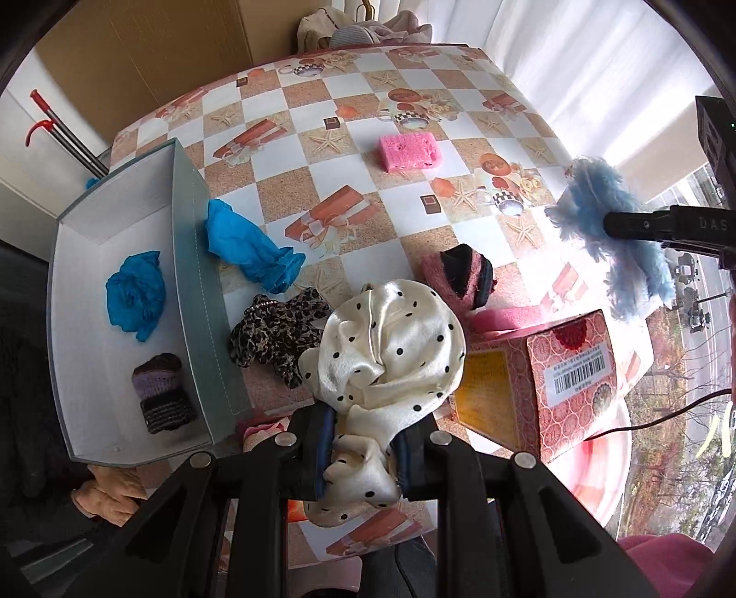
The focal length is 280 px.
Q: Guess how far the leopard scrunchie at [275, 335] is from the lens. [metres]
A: around 0.251 m
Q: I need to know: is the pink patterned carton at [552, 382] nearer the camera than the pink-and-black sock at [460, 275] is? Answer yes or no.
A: yes
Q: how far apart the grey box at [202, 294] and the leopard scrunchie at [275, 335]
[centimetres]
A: around 7.8 cm
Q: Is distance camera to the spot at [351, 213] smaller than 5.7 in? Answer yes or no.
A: no
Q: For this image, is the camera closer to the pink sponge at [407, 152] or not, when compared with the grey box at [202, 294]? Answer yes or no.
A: no
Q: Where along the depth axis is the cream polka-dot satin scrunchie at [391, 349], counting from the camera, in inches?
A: around 3.9 in
